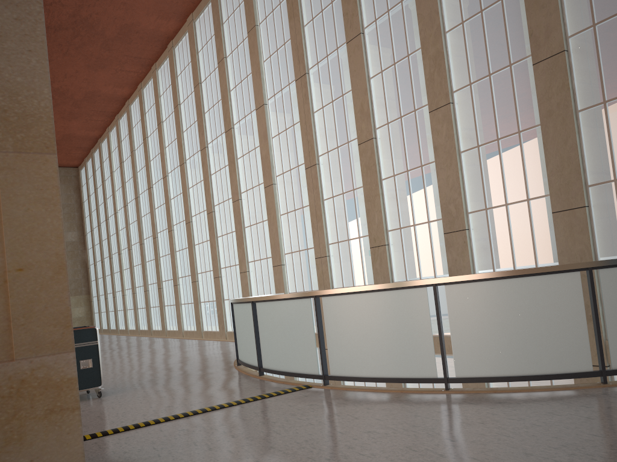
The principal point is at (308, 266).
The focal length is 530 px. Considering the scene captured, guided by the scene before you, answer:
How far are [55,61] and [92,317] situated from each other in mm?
30518

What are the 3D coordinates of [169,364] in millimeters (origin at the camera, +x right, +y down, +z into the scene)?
(-4251, 3002, 16249)

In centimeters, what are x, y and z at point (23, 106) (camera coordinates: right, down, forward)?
(-291, -163, 545)

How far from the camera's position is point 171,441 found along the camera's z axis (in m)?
7.11

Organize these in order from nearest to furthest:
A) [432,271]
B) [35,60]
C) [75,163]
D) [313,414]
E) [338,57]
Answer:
[35,60], [313,414], [432,271], [338,57], [75,163]

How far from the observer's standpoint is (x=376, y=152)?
681 inches

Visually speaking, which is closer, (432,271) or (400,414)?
(400,414)

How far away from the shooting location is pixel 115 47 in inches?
1250

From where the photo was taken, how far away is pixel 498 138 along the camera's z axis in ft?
44.3

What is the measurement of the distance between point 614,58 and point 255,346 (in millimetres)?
9772

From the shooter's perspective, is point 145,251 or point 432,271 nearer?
point 432,271

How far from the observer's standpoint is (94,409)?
33.2ft

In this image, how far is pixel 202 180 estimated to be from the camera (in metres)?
29.5

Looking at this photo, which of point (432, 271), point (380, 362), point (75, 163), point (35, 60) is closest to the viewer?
point (35, 60)

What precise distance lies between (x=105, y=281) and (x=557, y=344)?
1899 inches

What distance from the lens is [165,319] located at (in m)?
36.4

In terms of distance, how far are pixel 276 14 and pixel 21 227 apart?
1941cm

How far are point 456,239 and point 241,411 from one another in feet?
28.3

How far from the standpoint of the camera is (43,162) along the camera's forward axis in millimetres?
5500

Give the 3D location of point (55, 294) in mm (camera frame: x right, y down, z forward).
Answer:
(-2580, 292, 5443)

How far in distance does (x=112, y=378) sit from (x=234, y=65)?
16793 mm

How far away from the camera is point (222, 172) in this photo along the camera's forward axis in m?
27.4

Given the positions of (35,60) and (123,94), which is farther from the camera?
(123,94)
